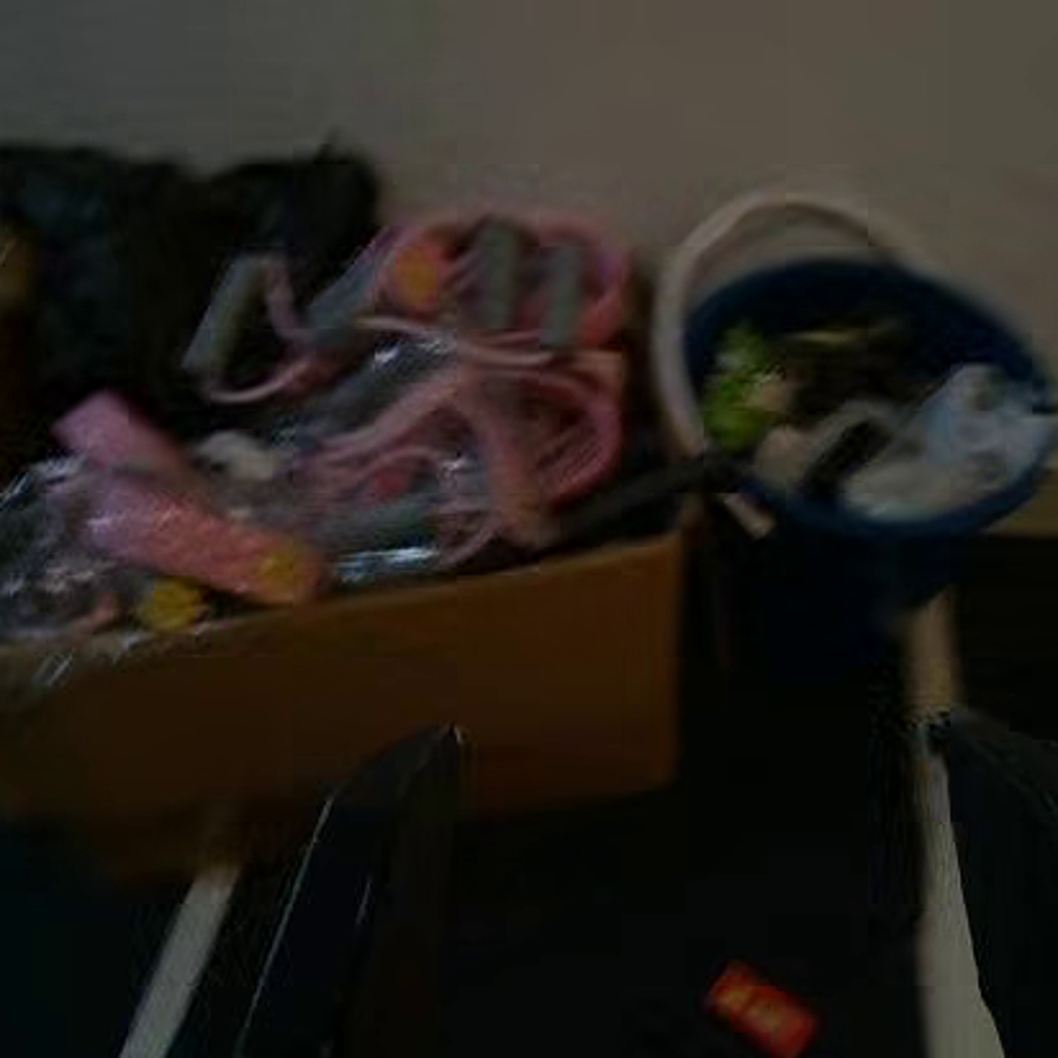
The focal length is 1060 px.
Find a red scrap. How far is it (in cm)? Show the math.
Pixel: (763, 1010)
Endpoints: (720, 979), (808, 1045)
Span in pixels = sqrt((808 - 720)^2 + (1045 - 979)^2) = 110 px
Real span: about 8.4 cm
Depth = focal length * real span / span in pixels = 1060 * 8.4 / 110 = 80.9 cm
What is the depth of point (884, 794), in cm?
96.8
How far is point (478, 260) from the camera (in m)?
0.815
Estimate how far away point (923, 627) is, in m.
1.097
